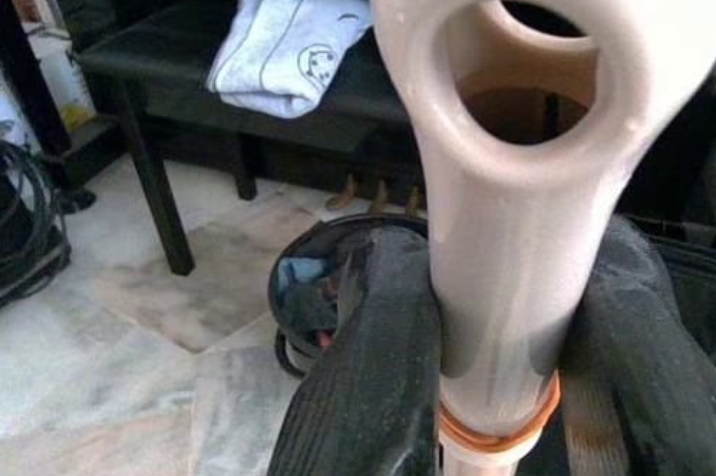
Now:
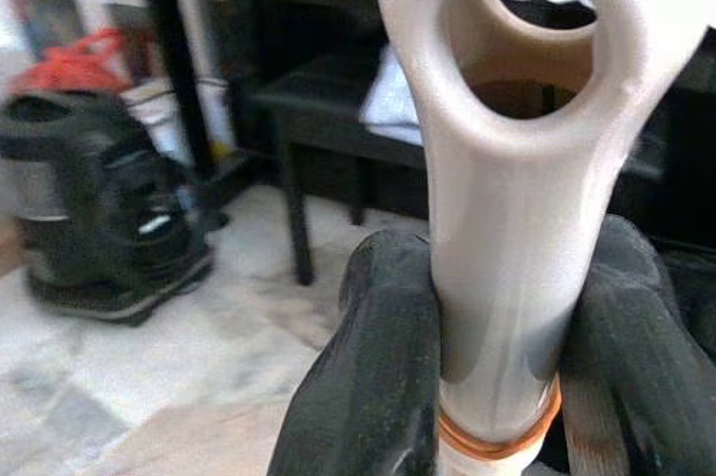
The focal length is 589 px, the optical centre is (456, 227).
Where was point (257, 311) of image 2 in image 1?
[123, 309]
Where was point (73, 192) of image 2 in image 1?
out of view
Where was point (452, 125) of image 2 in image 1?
moved
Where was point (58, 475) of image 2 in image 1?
out of view
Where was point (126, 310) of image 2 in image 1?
out of view
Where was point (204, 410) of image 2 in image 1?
[51, 437]
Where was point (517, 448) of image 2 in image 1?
on the gripper
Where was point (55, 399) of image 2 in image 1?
out of view
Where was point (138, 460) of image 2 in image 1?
out of view
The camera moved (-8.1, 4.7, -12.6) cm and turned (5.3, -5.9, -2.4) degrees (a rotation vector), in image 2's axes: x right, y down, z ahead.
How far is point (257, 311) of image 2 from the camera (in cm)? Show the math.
In image 1: (123, 309)
Lens distortion: small
With the camera's turn undone = (123, 309) rotated by (-5.3, 5.9, 2.4) degrees = (190, 347)
Shift in x = 190 - 257 = -67 px
Pixels from centre = 190 - 456 = -266 px
Depth = (focal length · move right - pixels from centre · move ahead) / shift = (589 · (-8.1) - (-266) · (-12.6)) / (-67) = (-4770.9 - 3351.6) / (-67) = -8122.5 / (-67) = 121.2 cm
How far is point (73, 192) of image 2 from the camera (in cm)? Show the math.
In image 1: out of view, so can't triangulate
Depth ≈ 99.0 cm
